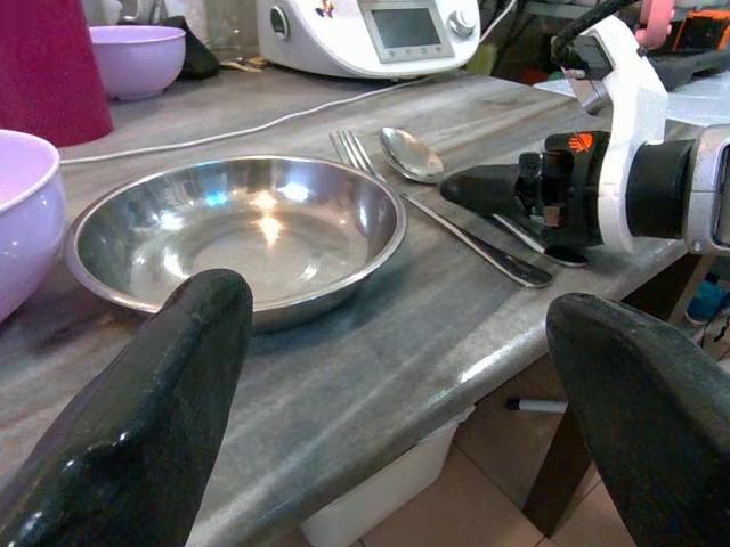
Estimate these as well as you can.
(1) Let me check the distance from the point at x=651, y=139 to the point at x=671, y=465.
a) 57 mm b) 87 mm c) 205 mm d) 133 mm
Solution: c) 205 mm
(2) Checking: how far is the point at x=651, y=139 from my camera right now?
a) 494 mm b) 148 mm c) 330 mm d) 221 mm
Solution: d) 221 mm
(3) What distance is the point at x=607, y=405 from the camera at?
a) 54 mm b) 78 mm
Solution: b) 78 mm
